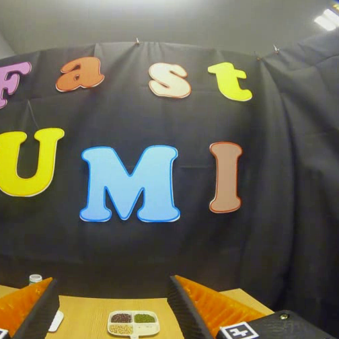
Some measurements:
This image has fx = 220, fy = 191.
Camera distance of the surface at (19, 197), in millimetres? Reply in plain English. The surface at (19, 197) is at a depth of 654 millimetres.
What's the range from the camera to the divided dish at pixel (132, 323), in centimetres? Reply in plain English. Measured from the camera, the divided dish at pixel (132, 323) is 49 centimetres away.
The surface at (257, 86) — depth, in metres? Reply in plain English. The surface at (257, 86) lies at roughly 0.88 metres from the camera.
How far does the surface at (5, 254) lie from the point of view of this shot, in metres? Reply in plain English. The camera is separated from the surface at (5, 254) by 0.61 metres.
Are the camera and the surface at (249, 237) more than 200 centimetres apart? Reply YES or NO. NO
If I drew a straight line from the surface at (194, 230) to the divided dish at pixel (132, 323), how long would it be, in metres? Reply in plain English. The segment joining the surface at (194, 230) and the divided dish at pixel (132, 323) has a length of 0.41 metres.
